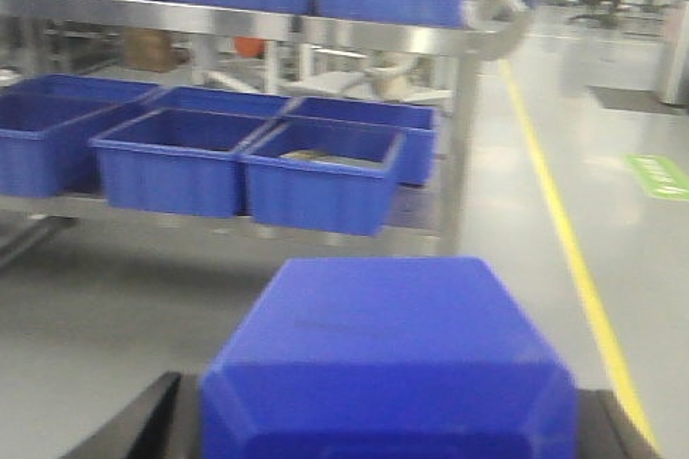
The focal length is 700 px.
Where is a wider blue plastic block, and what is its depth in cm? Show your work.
Pixel: (388, 408)
Endpoints: (204, 454), (572, 454)
Apparent size = 572 − 204 = 368 px
True size ≈ 4.3 cm
Distance = focal length × true size / apparent size = 700 × 4.3 / 368 = 8.2 cm
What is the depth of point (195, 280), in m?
2.287
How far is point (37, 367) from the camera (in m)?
1.803
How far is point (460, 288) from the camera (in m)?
0.118
